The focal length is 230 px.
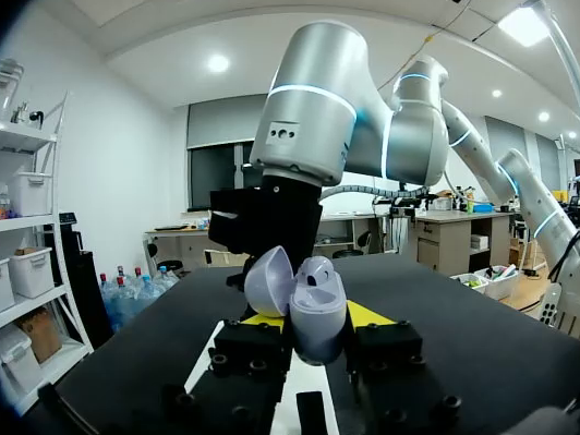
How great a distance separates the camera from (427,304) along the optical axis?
0.33m

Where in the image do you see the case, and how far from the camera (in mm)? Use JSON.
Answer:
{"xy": [317, 315], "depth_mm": 89}

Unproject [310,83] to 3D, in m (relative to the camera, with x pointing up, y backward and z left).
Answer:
(0.124, -0.187, -0.016)

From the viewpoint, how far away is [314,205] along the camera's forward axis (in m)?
0.22

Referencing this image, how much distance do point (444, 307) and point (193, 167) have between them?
3285 millimetres

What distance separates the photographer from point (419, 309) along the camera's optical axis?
322 millimetres

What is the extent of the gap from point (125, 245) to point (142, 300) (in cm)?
94.6

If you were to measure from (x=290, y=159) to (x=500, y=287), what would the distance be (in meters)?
1.88

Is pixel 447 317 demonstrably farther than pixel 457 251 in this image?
No

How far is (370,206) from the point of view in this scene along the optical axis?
2.76 meters

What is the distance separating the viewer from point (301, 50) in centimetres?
19.3

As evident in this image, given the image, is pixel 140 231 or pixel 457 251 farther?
pixel 140 231

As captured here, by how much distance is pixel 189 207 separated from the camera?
9.764 feet

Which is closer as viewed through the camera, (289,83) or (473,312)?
(289,83)

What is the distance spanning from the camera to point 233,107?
287.5 cm

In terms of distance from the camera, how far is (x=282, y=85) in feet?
0.65

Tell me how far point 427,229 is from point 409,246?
37.4 centimetres

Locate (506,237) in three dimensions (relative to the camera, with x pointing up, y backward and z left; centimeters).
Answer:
(-19.8, -146.1, -205.2)
